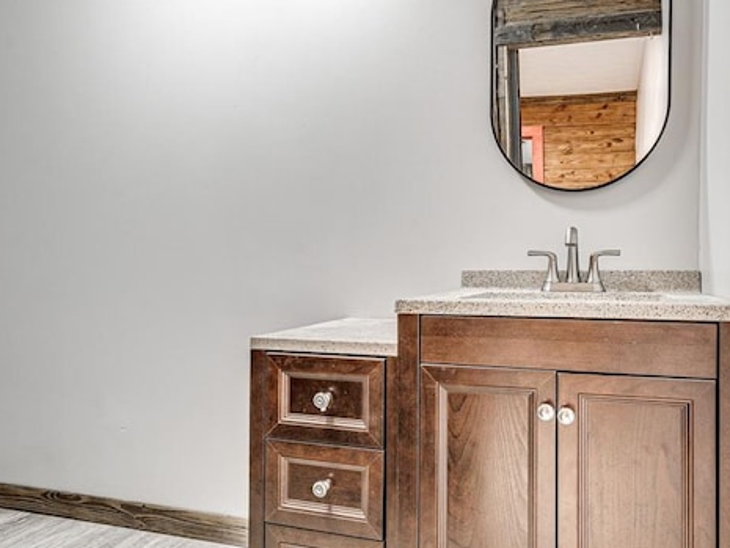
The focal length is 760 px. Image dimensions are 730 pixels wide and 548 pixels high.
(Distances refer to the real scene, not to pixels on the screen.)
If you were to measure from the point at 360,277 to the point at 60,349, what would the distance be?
4.22ft

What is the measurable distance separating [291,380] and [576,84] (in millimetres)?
1195

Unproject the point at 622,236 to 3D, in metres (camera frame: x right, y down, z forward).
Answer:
(0.76, -0.11, 2.19)

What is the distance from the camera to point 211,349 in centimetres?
272

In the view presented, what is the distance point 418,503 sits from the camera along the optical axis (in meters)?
1.80

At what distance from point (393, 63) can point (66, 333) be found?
163cm

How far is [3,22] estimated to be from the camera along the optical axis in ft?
9.91

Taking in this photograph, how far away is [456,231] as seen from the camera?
2.36 m

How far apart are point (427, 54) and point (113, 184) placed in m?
1.28

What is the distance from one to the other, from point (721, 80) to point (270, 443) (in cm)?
143

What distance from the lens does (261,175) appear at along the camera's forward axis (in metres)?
2.61

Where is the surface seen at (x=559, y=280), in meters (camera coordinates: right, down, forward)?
(0.57, 0.02, 2.19)

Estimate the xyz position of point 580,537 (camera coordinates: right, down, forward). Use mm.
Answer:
(470, 575, 1654)

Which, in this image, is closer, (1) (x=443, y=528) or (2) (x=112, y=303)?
(1) (x=443, y=528)

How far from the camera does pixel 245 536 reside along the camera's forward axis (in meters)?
2.65

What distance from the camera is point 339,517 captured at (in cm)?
189

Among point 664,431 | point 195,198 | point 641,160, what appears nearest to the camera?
point 664,431

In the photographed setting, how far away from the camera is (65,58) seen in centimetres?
291

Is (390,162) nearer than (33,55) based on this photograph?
Yes

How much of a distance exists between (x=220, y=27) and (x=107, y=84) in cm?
51

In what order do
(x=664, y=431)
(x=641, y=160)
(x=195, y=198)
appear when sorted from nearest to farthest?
(x=664, y=431), (x=641, y=160), (x=195, y=198)

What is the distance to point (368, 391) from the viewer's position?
187 centimetres
